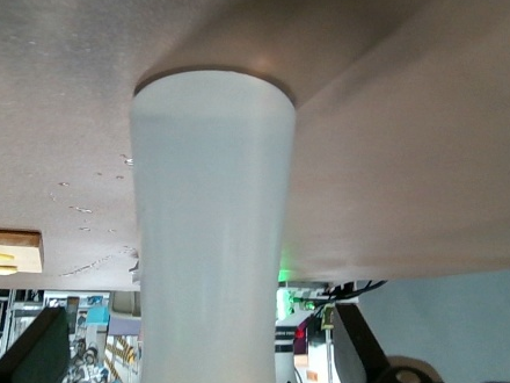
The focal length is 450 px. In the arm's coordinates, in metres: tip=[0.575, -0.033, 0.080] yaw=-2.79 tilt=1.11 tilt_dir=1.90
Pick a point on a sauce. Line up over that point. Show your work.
Sauce: pixel (213, 214)
Spot straight below the gripper: (202, 310)
Error right in the image ≈ 0.004 m
Error up in the image ≈ 0.013 m
Image right, in the arm's axes = (cos(yaw), sin(yaw)) = (cos(-2.79), sin(-2.79)) = (-0.939, -0.344)
Image up, in the arm's axes = (-sin(yaw), cos(yaw)) = (0.344, -0.939)
Move = error right * image right + error up * image up = 0.004 * (-0.939, -0.344) + 0.013 * (0.344, -0.939) = (0.001, -0.014) m
Target = tip + move = (0.575, -0.033) + (0.001, -0.014) = (0.576, -0.047) m
Distance to move = sqrt(0.001^2 + (-0.014)^2) = 0.014 m
Already lined up (within 0.02 m)? 0.014 < 0.02, so yes
